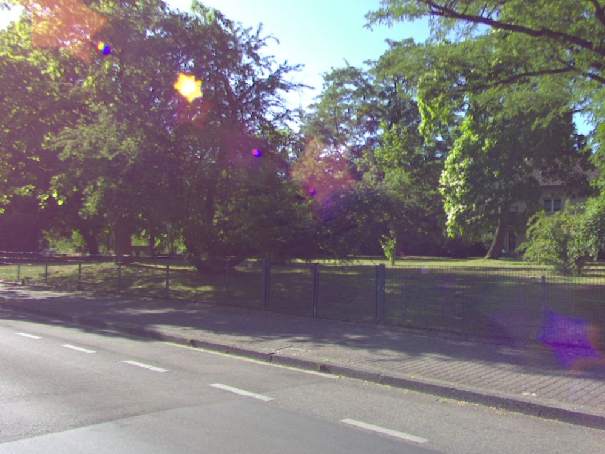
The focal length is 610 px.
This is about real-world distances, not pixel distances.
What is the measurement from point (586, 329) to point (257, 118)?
34.0 ft

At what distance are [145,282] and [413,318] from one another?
11.1m

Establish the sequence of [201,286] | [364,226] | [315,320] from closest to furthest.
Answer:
1. [315,320]
2. [201,286]
3. [364,226]

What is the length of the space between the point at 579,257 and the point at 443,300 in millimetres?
5751

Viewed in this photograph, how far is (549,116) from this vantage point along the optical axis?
89.3ft

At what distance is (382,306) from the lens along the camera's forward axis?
10.4m

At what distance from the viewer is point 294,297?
13.9 meters

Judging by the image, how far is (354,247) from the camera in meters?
18.6

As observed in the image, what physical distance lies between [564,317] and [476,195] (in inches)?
827

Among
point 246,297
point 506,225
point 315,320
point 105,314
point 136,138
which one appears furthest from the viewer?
point 506,225

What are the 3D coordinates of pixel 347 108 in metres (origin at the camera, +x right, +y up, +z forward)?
(3.42, 8.52, 44.80)

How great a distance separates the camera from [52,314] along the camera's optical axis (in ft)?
46.7

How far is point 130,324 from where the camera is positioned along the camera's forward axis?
12.0 metres

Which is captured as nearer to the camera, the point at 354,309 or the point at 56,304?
the point at 354,309

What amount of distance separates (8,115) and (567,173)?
2353 cm

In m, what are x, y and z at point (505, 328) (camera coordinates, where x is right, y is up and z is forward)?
(3.20, -1.55, 9.24)

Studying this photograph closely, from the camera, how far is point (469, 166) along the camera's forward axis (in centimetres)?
2943

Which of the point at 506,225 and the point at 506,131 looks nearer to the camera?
the point at 506,131

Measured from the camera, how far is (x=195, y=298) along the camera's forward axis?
15.8m

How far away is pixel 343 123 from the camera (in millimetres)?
44538

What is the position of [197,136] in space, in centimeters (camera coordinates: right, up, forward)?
(-236, 201, 1414)

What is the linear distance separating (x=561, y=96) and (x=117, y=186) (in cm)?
1845

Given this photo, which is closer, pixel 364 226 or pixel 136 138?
pixel 136 138
